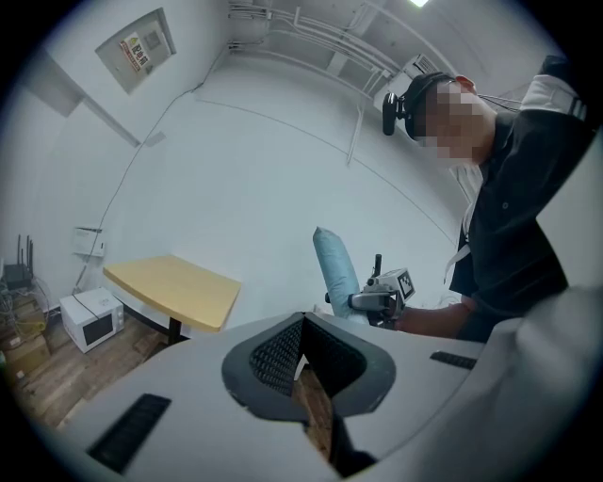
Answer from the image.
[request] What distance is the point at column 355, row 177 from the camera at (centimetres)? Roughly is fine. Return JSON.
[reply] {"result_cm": 124}
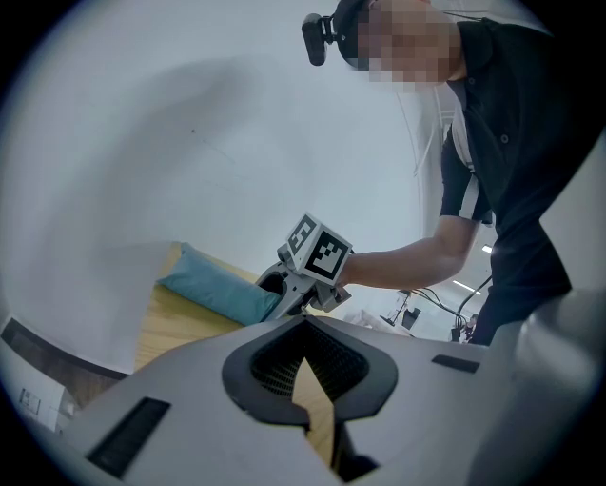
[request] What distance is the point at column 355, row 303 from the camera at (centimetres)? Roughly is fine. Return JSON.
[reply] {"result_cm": 112}
